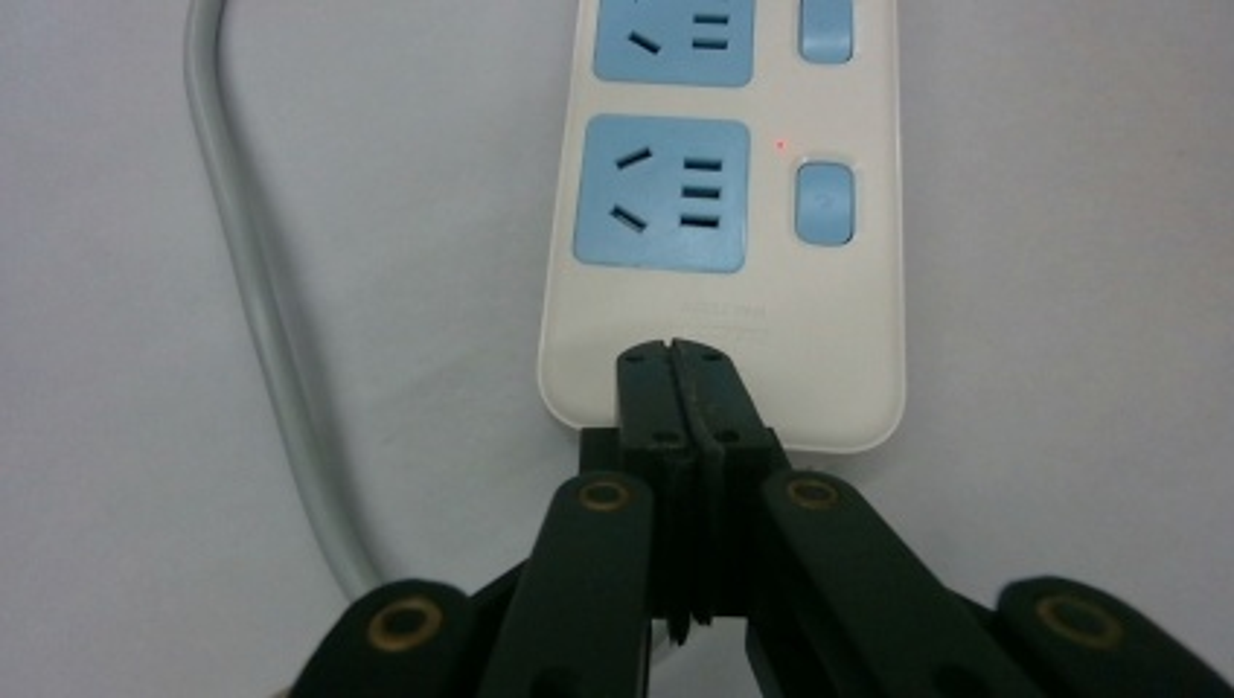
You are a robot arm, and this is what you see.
Would a 2.7 centimeters gap between the fingers be too small for the small blue switch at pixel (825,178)? Return a boolean.
false

Measured from the camera's view, what's the offset of the small blue switch at pixel (825,178) from the power strip at pixel (726,225) in left/right, up/down and forward/back?
2.1 centimeters to the right, then 1.0 centimeters up, then 0.2 centimeters forward

